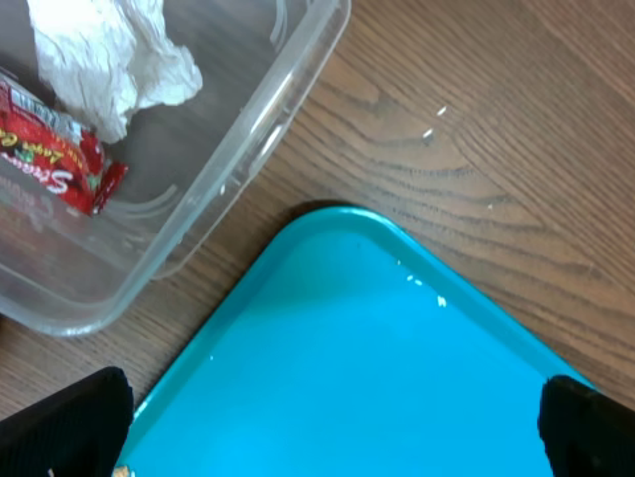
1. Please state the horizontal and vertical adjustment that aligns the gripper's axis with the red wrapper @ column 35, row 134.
13.5 cm left and 3.1 cm up
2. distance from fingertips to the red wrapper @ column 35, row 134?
18.4 cm
